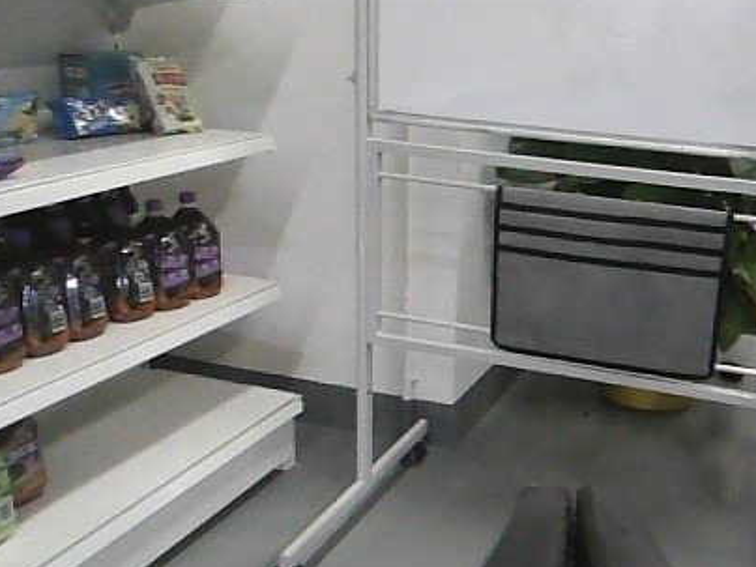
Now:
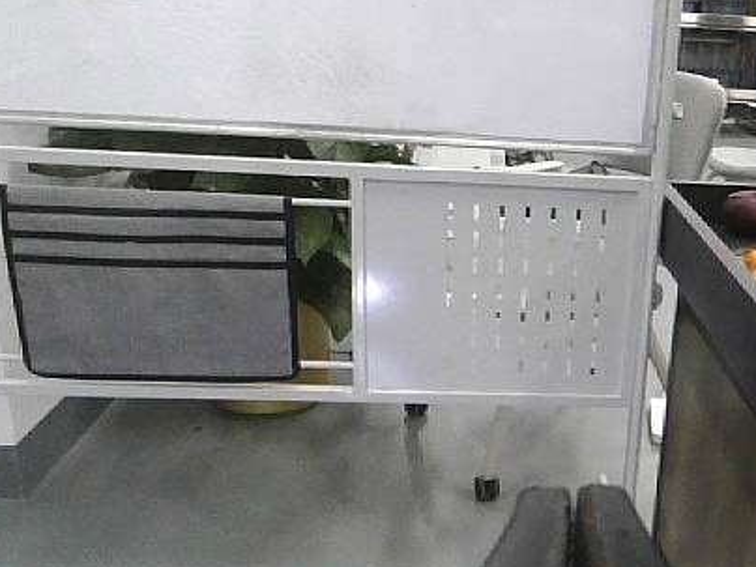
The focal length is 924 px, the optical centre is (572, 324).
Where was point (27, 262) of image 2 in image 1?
[507, 252]
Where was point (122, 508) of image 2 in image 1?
[528, 471]
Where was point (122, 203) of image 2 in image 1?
[592, 208]
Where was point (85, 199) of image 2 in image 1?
[562, 202]
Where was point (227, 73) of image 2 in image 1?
[697, 98]
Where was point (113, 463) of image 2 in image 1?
[519, 431]
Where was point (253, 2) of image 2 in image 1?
[731, 35]
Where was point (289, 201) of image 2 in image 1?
[732, 216]
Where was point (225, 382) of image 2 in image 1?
[648, 374]
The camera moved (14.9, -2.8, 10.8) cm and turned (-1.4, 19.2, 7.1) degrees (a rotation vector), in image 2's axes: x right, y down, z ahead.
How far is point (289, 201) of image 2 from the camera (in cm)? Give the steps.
In image 1: (732, 216)
Lens distortion: small
Without the rotation = (732, 216) rotated by (1.4, -19.2, -7.1) degrees = (404, 193)
Shift in x = 404 − 289 = 115 px
Pixels from centre = 404 − 572 = -168 px
Depth = (focal length × move right − pixels from centre × move ahead) ÷ shift = (924 × 14.9 − (-168) × 10.8) ÷ 115 = (13767.6 − (-1814.4)) ÷ 115 = 15582 ÷ 115 = 135.5 cm
